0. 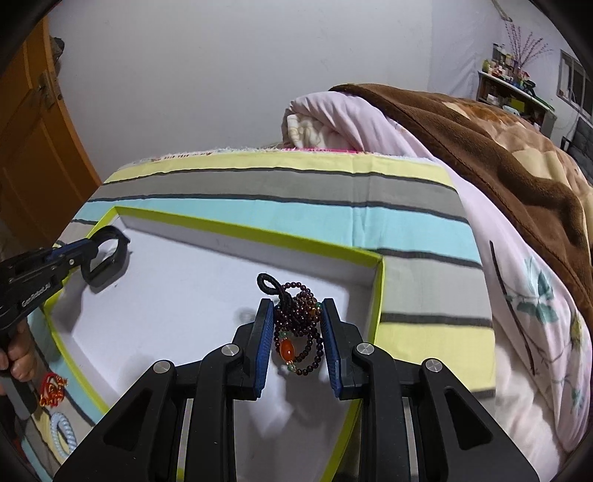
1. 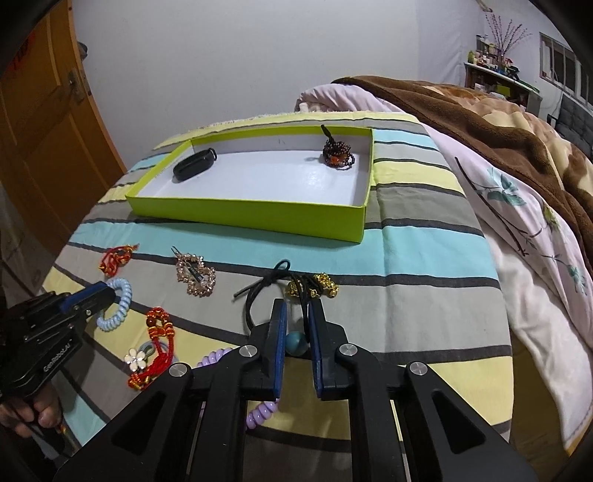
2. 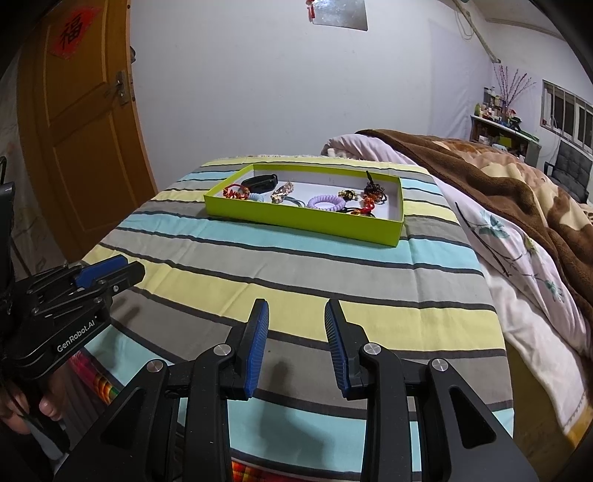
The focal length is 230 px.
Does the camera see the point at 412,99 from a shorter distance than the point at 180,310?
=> no
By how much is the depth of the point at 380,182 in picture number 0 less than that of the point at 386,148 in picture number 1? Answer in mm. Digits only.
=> 35
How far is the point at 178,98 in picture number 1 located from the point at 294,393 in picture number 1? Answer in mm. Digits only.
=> 1399
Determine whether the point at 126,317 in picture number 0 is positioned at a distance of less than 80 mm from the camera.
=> no
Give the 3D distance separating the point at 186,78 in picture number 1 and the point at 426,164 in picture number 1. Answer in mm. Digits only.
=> 1293
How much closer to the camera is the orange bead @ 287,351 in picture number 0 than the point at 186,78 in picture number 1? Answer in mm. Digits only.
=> 760
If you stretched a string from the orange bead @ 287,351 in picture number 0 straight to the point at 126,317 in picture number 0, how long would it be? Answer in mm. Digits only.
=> 141
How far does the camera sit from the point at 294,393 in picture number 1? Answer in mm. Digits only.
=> 106
